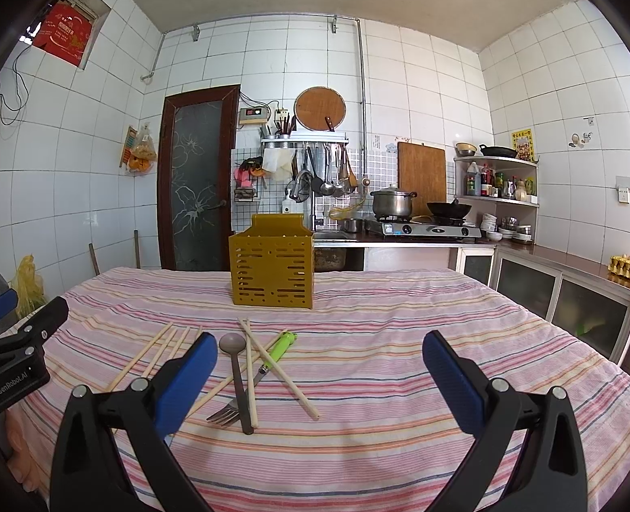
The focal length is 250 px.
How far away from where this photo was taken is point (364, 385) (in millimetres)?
233

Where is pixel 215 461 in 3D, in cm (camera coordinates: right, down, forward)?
(-7.7, 15.7, 13.0)

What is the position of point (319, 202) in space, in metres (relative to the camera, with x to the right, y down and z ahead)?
(0.028, -0.361, 1.656)

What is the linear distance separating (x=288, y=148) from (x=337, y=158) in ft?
1.119

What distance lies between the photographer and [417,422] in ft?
0.563

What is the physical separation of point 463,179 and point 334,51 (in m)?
1.484

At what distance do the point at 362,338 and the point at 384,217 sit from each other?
117.6 cm

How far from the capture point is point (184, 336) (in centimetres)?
31.4

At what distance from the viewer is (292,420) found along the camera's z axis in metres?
0.184

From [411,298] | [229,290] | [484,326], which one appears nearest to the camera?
[484,326]

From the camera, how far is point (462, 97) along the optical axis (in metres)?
1.621

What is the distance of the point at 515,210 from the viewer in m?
1.515

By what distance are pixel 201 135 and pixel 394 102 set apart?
149.3 cm

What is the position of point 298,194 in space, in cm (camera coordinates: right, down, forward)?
(-11.0, -40.7, 160.3)

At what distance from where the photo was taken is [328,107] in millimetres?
1573

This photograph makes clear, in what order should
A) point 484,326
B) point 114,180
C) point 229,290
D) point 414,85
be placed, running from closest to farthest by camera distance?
1. point 484,326
2. point 229,290
3. point 114,180
4. point 414,85

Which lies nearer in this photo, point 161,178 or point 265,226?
point 265,226

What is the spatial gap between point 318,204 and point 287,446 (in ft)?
5.194

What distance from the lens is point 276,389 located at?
227mm

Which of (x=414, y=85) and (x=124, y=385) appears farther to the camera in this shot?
(x=414, y=85)

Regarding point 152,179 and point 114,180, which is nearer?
point 114,180

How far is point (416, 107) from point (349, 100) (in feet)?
1.820

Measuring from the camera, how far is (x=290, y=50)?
57.52 inches
